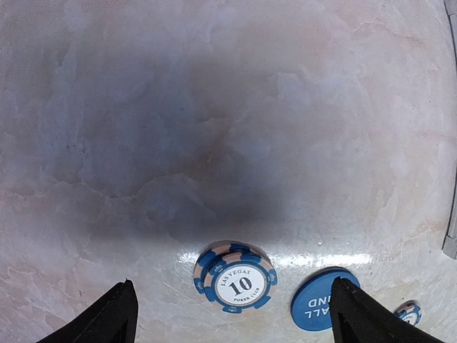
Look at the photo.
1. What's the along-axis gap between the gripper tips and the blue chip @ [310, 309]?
22 mm
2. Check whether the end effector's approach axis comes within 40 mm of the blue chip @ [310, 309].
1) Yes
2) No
2
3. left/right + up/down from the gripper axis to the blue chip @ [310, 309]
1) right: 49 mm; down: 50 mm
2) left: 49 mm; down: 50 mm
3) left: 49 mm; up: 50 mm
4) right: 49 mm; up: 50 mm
1
